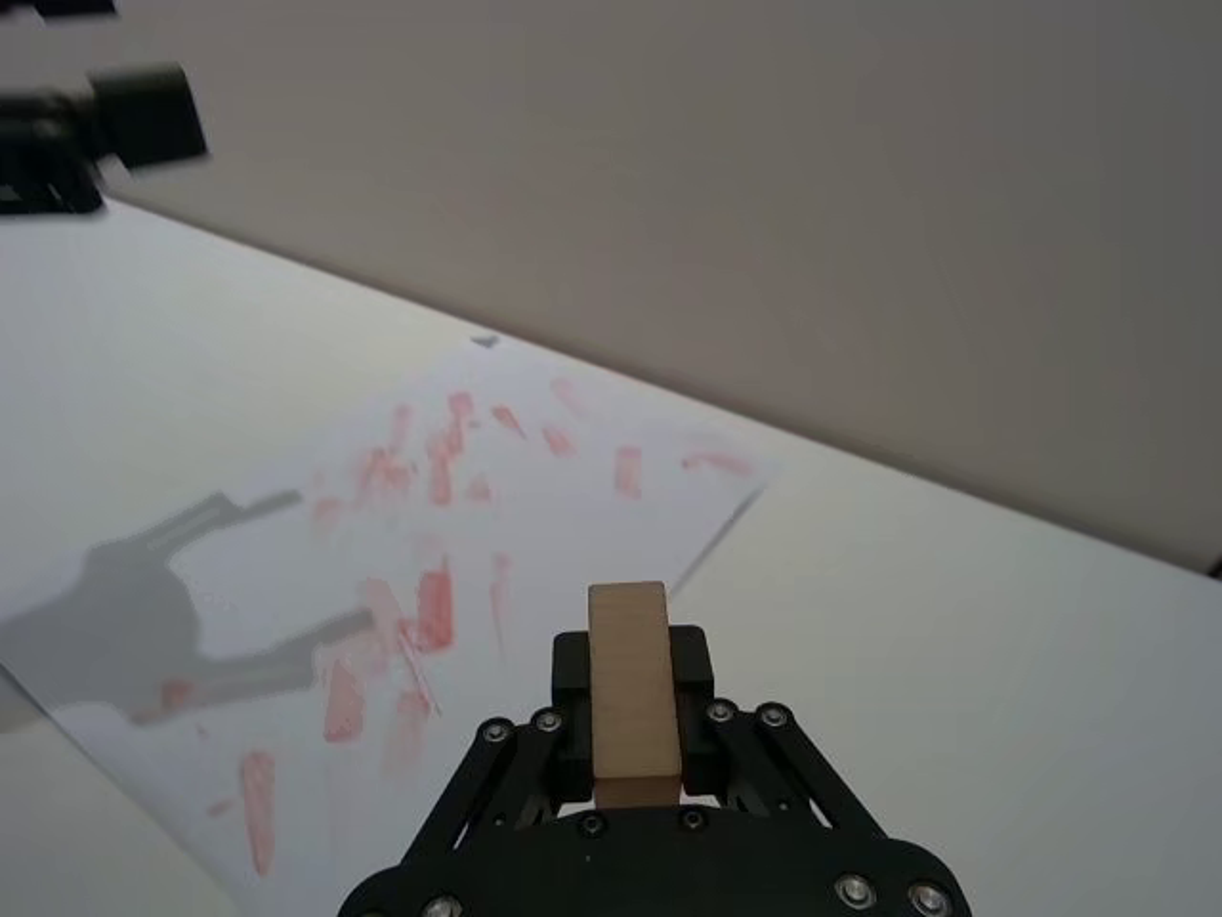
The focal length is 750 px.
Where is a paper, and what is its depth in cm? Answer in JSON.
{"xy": [480, 554], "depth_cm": 33.3}
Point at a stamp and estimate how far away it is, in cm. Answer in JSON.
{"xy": [629, 652], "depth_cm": 15.8}
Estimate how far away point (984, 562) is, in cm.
35.0
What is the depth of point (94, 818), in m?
0.232
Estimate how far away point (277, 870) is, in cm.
22.5
